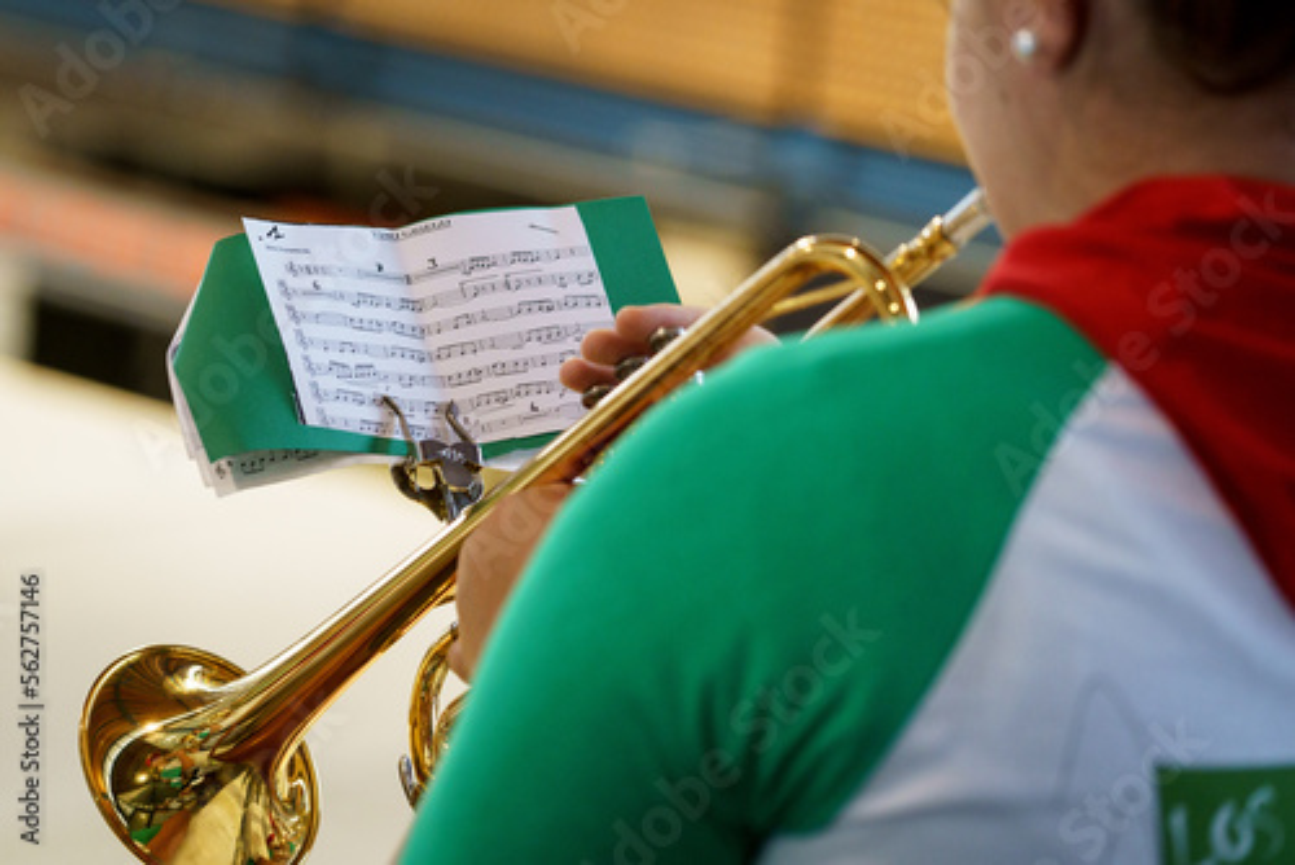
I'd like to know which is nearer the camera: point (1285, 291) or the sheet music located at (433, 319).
point (1285, 291)
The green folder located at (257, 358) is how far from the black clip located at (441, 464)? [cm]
10.3 cm
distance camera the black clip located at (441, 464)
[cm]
137.5 cm
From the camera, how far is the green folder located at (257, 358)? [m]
1.360 m
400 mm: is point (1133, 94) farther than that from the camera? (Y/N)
Y
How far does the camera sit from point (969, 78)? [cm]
96.7 cm
